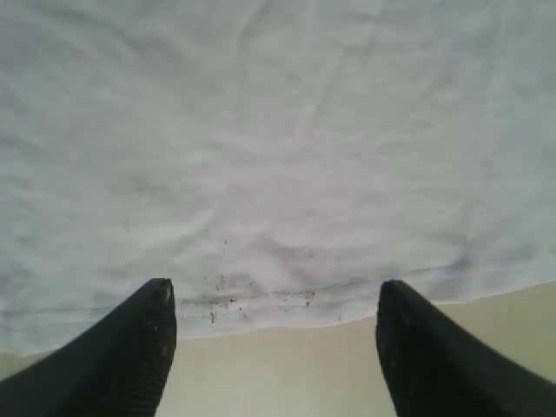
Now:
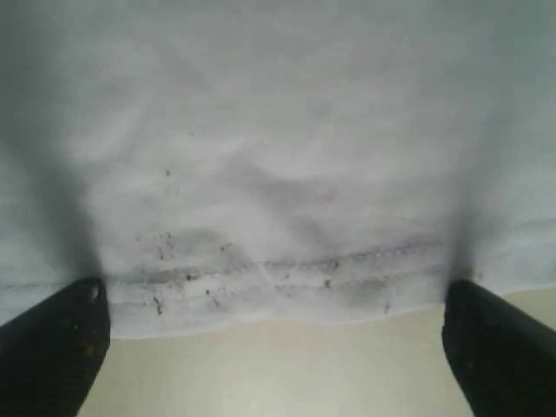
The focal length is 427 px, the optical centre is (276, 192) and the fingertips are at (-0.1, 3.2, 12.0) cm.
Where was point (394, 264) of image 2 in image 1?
[343, 294]
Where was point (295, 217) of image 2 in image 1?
[291, 267]
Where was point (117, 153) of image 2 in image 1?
[199, 232]
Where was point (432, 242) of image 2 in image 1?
[365, 281]
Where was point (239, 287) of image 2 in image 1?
[258, 306]
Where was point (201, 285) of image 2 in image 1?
[237, 305]
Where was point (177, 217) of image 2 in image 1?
[227, 266]
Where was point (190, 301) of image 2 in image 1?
[230, 314]
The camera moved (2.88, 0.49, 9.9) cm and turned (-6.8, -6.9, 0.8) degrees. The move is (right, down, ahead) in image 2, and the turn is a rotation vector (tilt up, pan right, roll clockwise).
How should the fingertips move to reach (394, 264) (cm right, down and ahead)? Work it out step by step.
Same point in image 1: (343, 294)
Lens distortion: small
Corrected for the turn = (343, 294) rotated by (6.8, 6.9, -0.8) degrees = (396, 242)
Disparity in y = 242 - 264 = -22 px
Pixels from centre = 242 - 192 = 50 px
Depth = (focal length * move down - pixels from centre * move ahead) / disparity = (427 * 0.49 - 50 * 9.9) / (-22) = (209.23 - 495) / (-22) = -285.77 / (-22) = 13.0 cm
Right of the camera = (x - centre x) * depth / focal length = (394 - 276) * 13.0 / 427 = 3.6 cm
Down from the camera = (y - centre y) * depth / focal length = (264 - 192) * 13.0 / 427 = 2.2 cm
From the fingertips = (right, down, depth) - fingertips = (3.6, 2.2, 13.0) - (-0.1, 3.2, 12.0) = (3.7, -1.0, 1.0) cm
Between the fingers? maybe
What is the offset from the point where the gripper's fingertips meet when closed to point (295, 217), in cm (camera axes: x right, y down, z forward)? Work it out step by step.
Same point in image 1: (291, 267)
Lens distortion: small
Corrected for the turn = (291, 267) rotated by (6.8, 6.9, -0.8) degrees = (343, 216)
Disparity in x = 343 - 295 = 48 px
Pixels from centre = 343 - 276 = 67 px
Depth = (focal length * move right - pixels from centre * move ahead) / disparity = (427 * 2.88 - 67 * 9.9) / 48 = (1229.76 - 663.3) / 48 = 566.46 / 48 = 11.8 cm
Right of the camera = (x - centre x) * depth / focal length = (295 - 276) * 11.8 / 427 = 0.5 cm
Down from the camera = (y - centre y) * depth / focal length = (217 - 192) * 11.8 / 427 = 0.7 cm
From the fingertips = (right, down, depth) - fingertips = (0.5, 0.7, 11.8) - (-0.1, 3.2, 12.0) = (0.6, -2.5, -0.2) cm
Between the fingers? no
